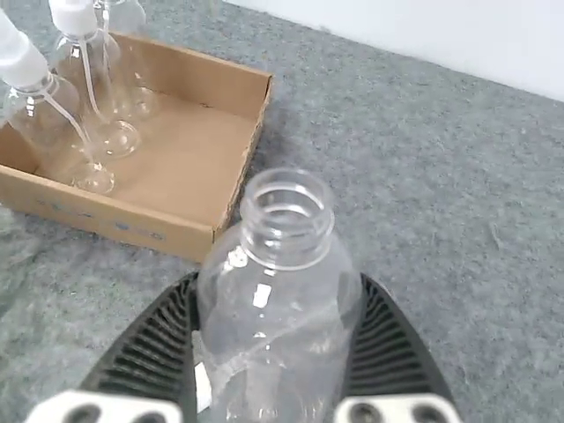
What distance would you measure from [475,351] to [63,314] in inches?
10.66

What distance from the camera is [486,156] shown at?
0.359 metres

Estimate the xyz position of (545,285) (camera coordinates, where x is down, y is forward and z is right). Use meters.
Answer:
(0.056, 0.298, 0.199)

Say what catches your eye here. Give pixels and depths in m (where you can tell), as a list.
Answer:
- box (189,162): 0.320 m
- clear bottle (284,231)

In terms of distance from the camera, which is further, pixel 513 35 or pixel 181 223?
pixel 513 35

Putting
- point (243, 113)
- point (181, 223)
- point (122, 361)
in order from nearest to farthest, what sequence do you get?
point (122, 361)
point (181, 223)
point (243, 113)

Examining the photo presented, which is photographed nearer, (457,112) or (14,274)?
(14,274)

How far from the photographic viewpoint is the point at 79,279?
268 millimetres

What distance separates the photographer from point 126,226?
0.260m

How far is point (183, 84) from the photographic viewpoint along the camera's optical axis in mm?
342

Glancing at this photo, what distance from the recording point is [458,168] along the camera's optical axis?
1.145 feet

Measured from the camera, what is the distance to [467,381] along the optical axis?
0.258 m

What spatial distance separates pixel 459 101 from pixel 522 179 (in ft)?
0.315

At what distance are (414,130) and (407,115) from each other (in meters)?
0.018

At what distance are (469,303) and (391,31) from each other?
266 millimetres

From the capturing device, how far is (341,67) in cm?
40.1

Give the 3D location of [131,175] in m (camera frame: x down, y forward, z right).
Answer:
(-0.027, 0.308, -0.113)

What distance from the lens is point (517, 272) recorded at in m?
0.302
